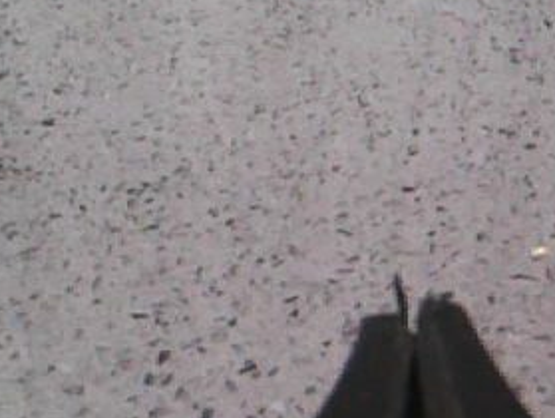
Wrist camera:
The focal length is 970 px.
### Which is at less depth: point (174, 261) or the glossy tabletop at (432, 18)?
point (174, 261)

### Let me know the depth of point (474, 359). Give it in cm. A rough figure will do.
10 cm

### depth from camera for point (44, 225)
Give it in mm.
203 mm

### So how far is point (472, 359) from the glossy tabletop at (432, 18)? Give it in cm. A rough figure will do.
17 cm

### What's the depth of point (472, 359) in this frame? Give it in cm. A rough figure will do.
10 cm

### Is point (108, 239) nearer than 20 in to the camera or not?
yep

